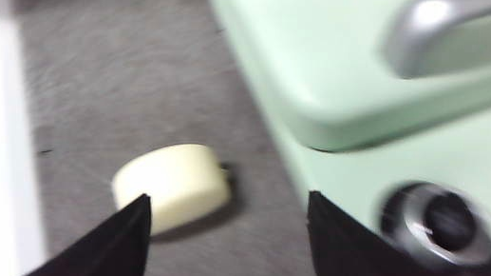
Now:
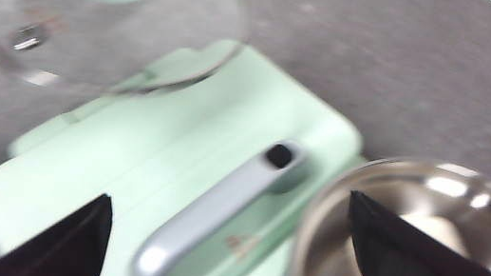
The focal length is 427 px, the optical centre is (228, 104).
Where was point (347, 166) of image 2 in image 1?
out of view
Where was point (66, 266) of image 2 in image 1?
on the gripper
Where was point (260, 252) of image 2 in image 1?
out of view
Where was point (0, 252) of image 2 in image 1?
out of view
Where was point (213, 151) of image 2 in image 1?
out of view
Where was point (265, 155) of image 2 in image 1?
out of view
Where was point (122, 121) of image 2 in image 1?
out of view
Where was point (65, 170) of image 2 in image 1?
out of view
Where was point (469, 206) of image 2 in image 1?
out of view
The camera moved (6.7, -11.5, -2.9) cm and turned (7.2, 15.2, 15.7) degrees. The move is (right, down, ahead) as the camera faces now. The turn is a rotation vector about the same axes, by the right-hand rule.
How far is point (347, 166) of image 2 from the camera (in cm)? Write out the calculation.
Match in image 1: out of view, so can't triangulate
Estimated depth ~ 32.3 cm
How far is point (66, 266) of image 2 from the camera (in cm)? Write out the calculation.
Match in image 1: it moves with the camera, so can't triangulate
Estimated depth ~ 9.5 cm
